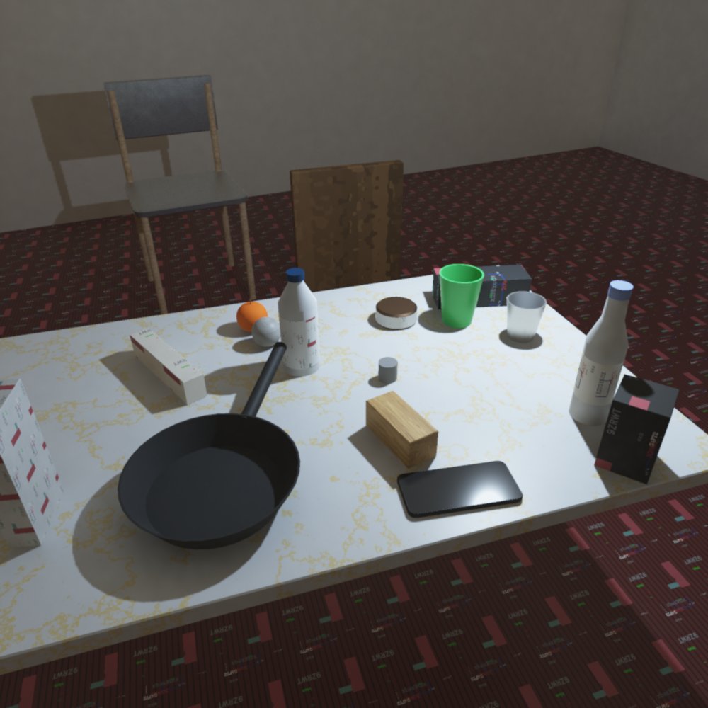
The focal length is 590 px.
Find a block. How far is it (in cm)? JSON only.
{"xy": [401, 429], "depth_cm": 85.4}
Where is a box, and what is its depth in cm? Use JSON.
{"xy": [636, 427], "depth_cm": 79.5}
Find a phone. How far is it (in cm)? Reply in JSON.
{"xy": [458, 488], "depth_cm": 81.3}
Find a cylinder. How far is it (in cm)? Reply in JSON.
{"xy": [387, 369], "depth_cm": 101.8}
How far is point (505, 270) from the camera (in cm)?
126.6
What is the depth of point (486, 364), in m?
1.08
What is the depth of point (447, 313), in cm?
118.2
